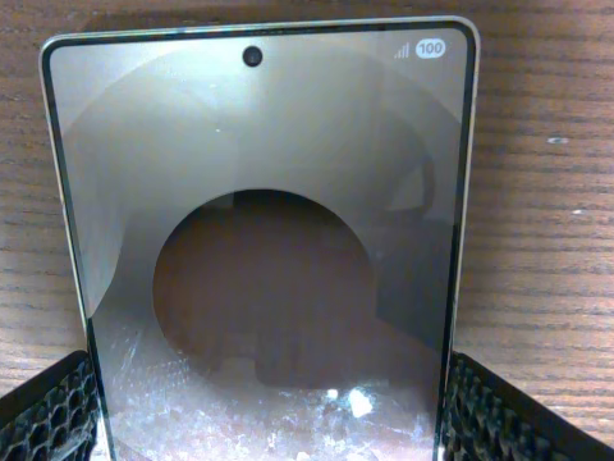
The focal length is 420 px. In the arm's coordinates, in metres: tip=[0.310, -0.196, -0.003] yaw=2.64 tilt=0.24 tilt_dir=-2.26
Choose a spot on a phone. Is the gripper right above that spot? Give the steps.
Phone: pixel (261, 142)
Going straight down, the gripper lands at: (267, 378)
Gap right in the image ≈ -0.002 m
Gap up in the image ≈ 0.053 m
Image right, in the arm's axes = (cos(yaw), sin(yaw)) = (cos(2.64), sin(2.64)) = (-0.877, 0.481)
Image up, in the arm's axes = (-sin(yaw), cos(yaw)) = (-0.481, -0.877)
Move = gap right · image right + gap up · image up = -0.002 · (-0.877, 0.481) + 0.053 · (-0.481, -0.877) = (-0.024, -0.047) m
Goal = tip + move = (0.310, -0.196) + (-0.024, -0.047) = (0.286, -0.243) m
Distance to move = √((-0.024)² + (-0.047)²) = 0.053 m
Lined up (within 0.02 m)? 0.053 ≥ 0.02, so no
